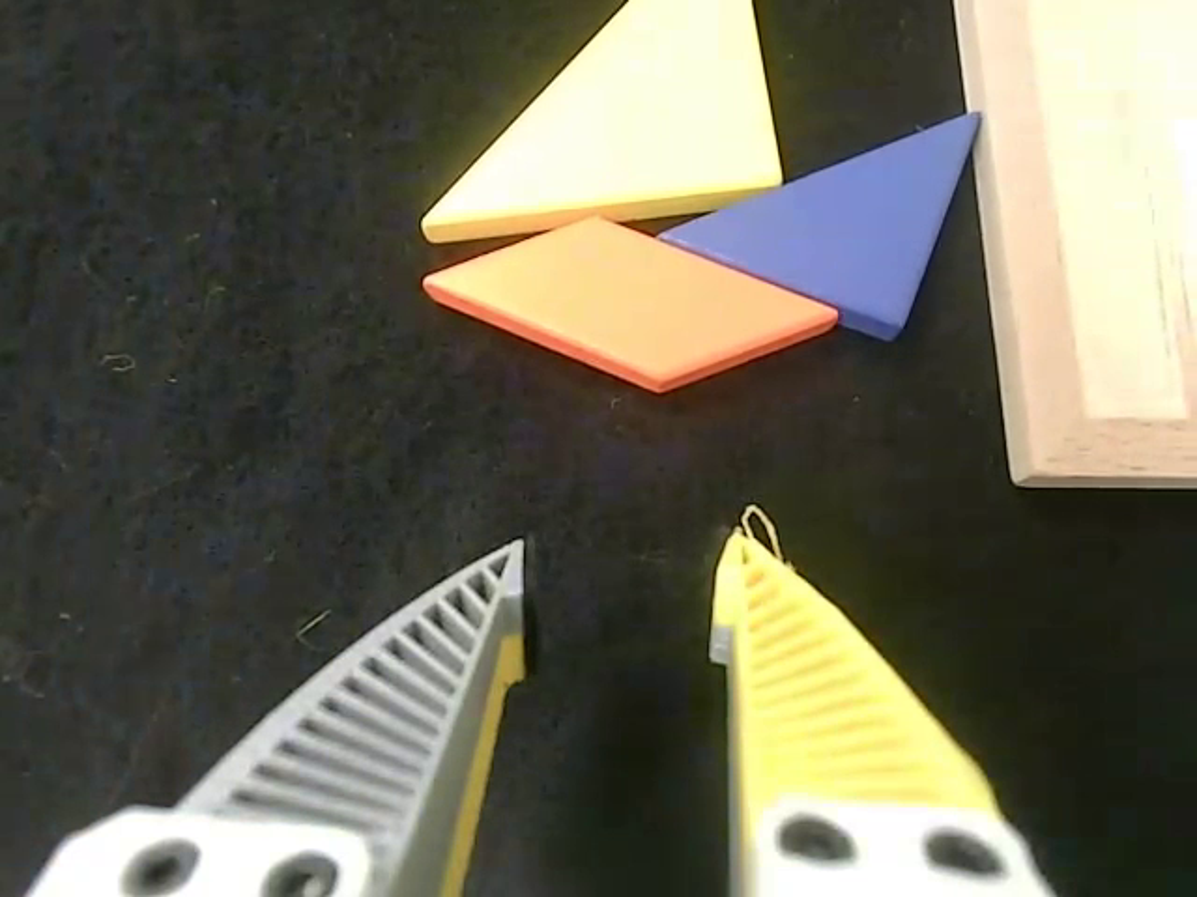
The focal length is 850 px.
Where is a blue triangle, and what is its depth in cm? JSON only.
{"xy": [851, 225], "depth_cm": 15.6}
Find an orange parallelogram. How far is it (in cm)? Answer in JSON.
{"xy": [627, 305], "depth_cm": 15.3}
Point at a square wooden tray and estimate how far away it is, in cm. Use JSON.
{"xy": [1061, 281], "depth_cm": 15.2}
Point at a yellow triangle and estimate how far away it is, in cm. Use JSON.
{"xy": [636, 122], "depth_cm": 16.4}
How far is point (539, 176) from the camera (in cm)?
16.3
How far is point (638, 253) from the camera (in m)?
0.156
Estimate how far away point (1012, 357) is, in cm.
15.0
